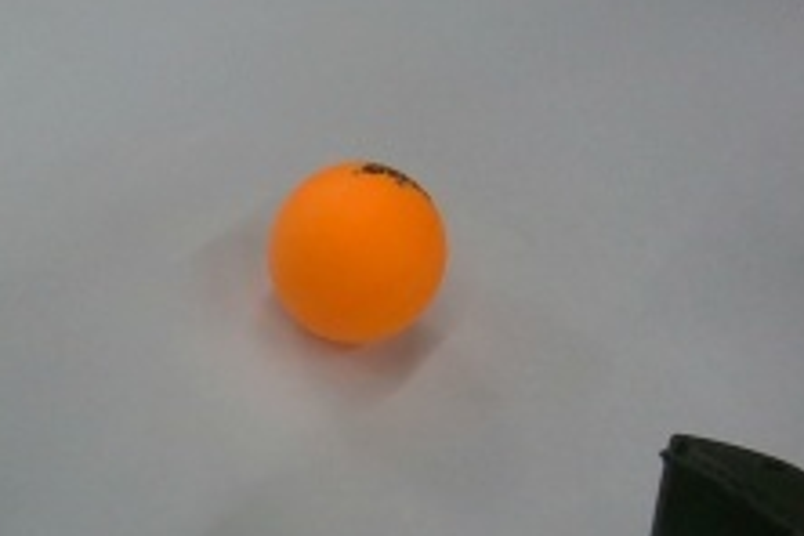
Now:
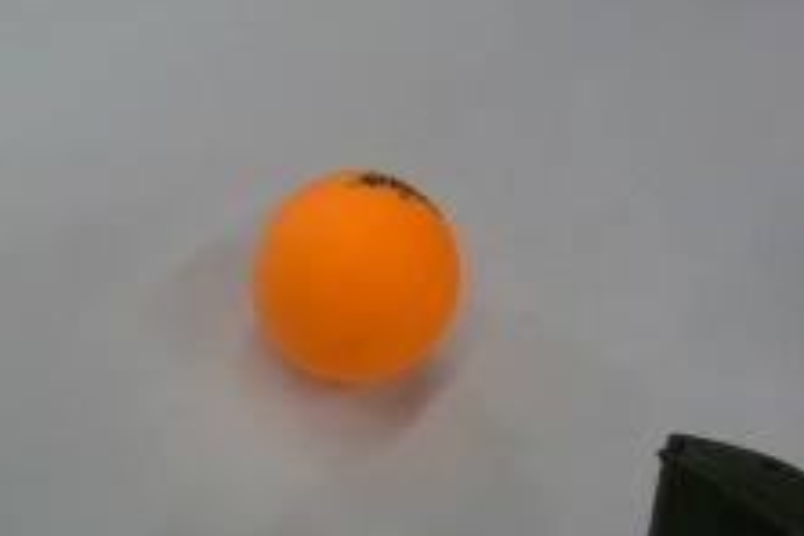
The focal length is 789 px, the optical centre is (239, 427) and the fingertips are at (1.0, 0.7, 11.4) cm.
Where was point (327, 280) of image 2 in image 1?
[336, 253]
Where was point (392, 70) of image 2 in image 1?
[388, 75]
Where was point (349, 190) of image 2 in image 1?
[354, 177]
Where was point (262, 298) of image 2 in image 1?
[279, 273]
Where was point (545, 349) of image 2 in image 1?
[522, 319]
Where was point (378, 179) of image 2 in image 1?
[378, 168]
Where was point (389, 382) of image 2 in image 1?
[388, 342]
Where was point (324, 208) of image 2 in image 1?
[332, 193]
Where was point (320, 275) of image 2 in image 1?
[330, 250]
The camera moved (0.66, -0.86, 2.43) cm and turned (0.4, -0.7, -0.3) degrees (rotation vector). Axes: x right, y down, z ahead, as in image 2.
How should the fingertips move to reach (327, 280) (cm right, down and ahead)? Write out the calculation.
In image 1: (336, 253)
Lens distortion: small
Corrected for the turn = (336, 253) rotated by (-0.4, 0.7, 0.3) degrees = (347, 259)
Disparity in y = 259 - 280 = -21 px
Pixels from centre = 259 - 427 = -168 px
Depth = (focal length × move down - pixels from centre × move ahead) / disparity = (789 × (-0.86) - (-168) × 2.43) / (-21) = (-678.54 - (-408.24)) / (-21) = -270.3 / (-21) = 12.9 cm
Right of the camera = (x - centre x) × depth / focal length = (327 - 239) × 12.9 / 789 = 1.4 cm
Down from the camera = (y - centre y) × depth / focal length = (280 - 427) × 12.9 / 789 = -2.4 cm
From the fingertips = (right, down, depth) - fingertips = (1.4, -2.4, 12.9) - (1.0, 0.7, 11.4) = (0.4, -3.1, 1.5) cm
Between the fingers? no
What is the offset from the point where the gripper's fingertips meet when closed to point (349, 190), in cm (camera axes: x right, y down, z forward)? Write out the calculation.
In image 1: (354, 177)
Lens distortion: small
Corrected for the turn = (354, 177) rotated by (-0.4, 0.7, 0.3) degrees = (365, 183)
Disparity in x = 365 - 349 = 16 px
Pixels from centre = 365 - 239 = 126 px
Depth = (focal length × move right - pixels from centre × move ahead) / disparity = (789 × 0.66 - 126 × 2.43) / 16 = (520.74 - 306.18) / 16 = 214.56 / 16 = 13.4 cm
Right of the camera = (x - centre x) × depth / focal length = (349 - 239) × 13.4 / 789 = 1.9 cm
Down from the camera = (y - centre y) × depth / focal length = (190 - 427) × 13.4 / 789 = -4.0 cm
From the fingertips = (right, down, depth) - fingertips = (1.9, -4.0, 13.4) - (1.0, 0.7, 11.4) = (0.9, -4.7, 2.0) cm
Between the fingers? no
